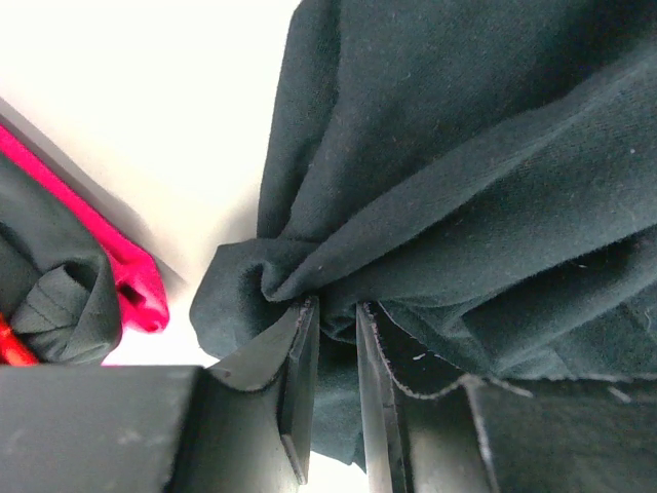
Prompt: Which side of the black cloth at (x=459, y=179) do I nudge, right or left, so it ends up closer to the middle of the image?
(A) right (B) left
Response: A

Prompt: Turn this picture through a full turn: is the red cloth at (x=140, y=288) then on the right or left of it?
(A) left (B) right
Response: A

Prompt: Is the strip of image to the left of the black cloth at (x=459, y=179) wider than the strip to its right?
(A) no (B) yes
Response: B

